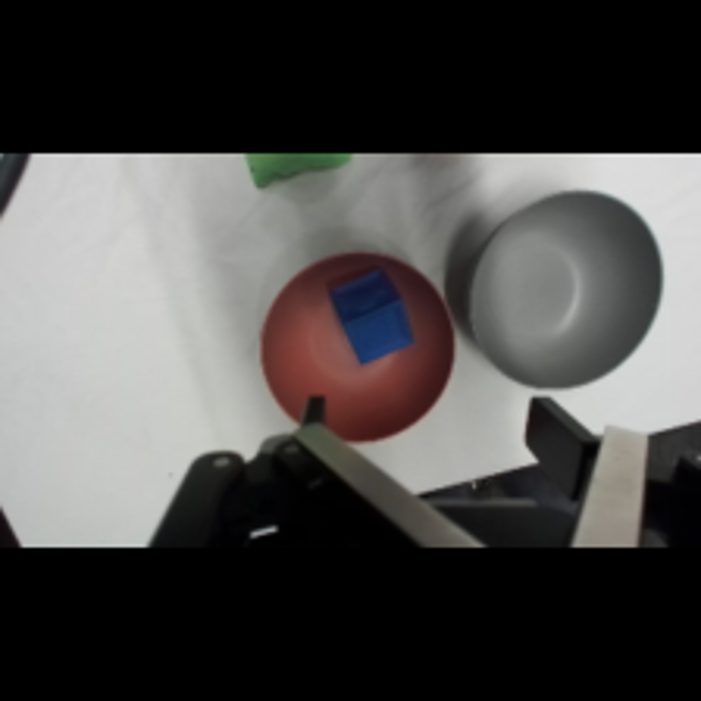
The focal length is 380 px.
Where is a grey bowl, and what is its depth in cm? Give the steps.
Pixel: (567, 289)
Opposite edges: (526, 210), (605, 369)
Size in the image = √((605 - 526)² + (369 - 210)²) = 178 px
True size ≈ 17.0 cm
Distance from the camera = focal length · true size / size in the image = 380 · 17.0 / 178 = 36.3 cm
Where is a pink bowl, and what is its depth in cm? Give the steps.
Pixel: (308, 352)
Opposite edges: (264, 347), (452, 347)
Size in the image = 452 - 264 = 188 px
True size ≈ 17.2 cm
Distance from the camera = focal length · true size / size in the image = 380 · 17.2 / 188 = 34.8 cm
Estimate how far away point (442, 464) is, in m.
0.43
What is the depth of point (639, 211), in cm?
37.7
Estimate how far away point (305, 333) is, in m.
0.38
